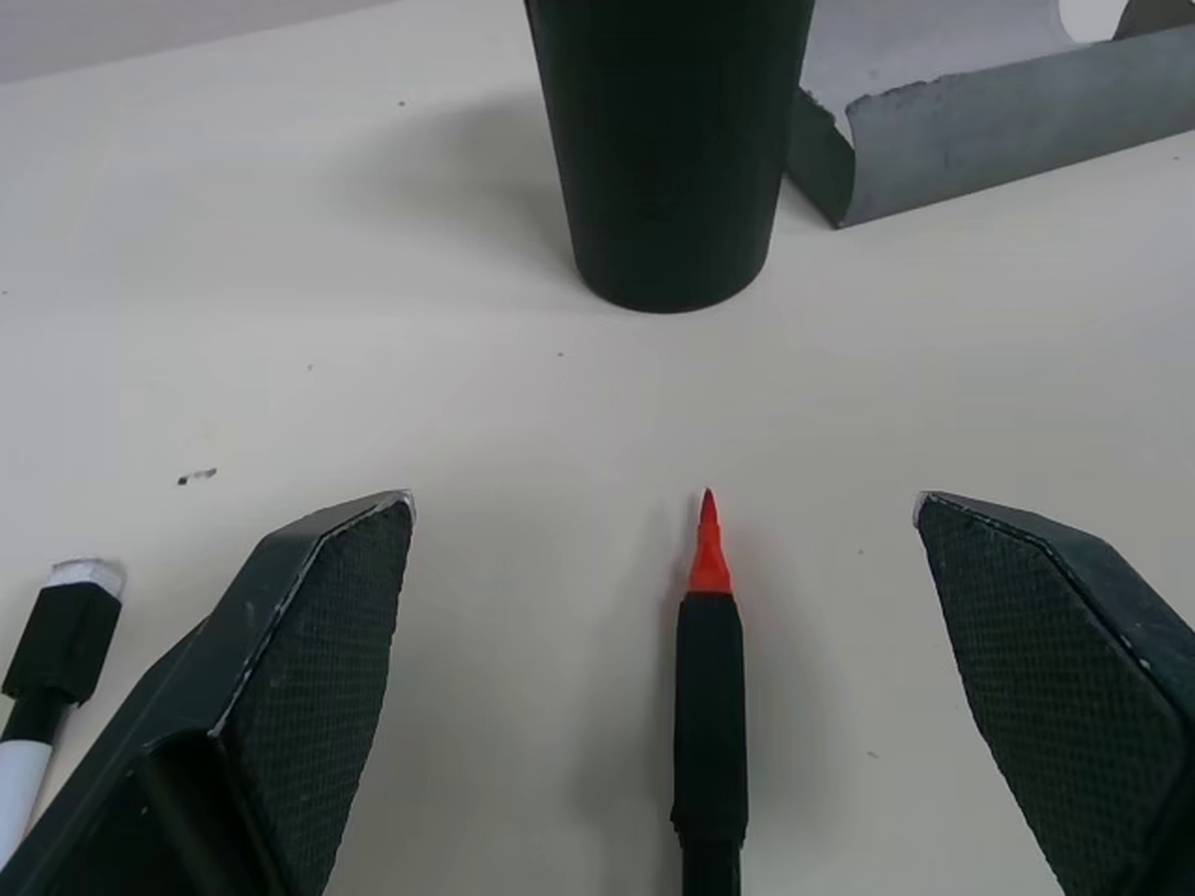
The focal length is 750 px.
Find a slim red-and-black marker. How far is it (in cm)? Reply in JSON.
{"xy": [712, 680], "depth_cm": 13.2}
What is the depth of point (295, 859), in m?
0.066
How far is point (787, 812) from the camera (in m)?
0.122
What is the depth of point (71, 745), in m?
0.137
